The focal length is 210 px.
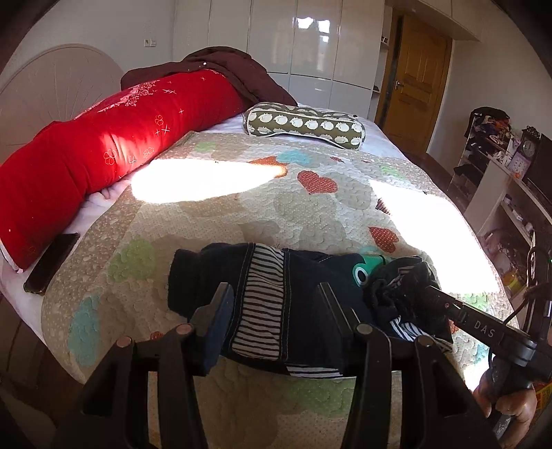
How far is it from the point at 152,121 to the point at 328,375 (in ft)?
1.98

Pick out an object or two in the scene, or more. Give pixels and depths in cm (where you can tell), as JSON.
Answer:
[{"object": "green patterned pillow", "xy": [304, 126], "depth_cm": 61.9}, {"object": "dark phone", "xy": [52, 263]}, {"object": "long red bolster", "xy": [104, 155], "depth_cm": 32.6}, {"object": "heart-patterned quilt", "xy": [242, 214], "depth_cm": 34.8}, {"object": "brown garment", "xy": [235, 73], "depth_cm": 68.4}]

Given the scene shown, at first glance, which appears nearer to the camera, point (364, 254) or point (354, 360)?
point (354, 360)

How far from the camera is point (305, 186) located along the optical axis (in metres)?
0.42

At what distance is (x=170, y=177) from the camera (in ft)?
1.39

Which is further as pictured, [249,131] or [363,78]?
[363,78]

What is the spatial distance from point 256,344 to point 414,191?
1.750 ft

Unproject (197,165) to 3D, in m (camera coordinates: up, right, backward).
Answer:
(0.160, -0.183, -0.470)

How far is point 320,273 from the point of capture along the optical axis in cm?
23.5

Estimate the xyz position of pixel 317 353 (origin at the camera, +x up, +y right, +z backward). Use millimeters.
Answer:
(-107, 38, -164)

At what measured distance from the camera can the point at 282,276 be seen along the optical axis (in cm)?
22.9

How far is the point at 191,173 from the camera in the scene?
439 mm

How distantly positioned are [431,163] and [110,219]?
3249 millimetres

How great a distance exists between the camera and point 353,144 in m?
0.63

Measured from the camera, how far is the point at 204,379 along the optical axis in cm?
16.4

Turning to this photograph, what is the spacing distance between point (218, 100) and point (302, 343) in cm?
78.3

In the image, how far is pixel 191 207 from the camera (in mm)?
348
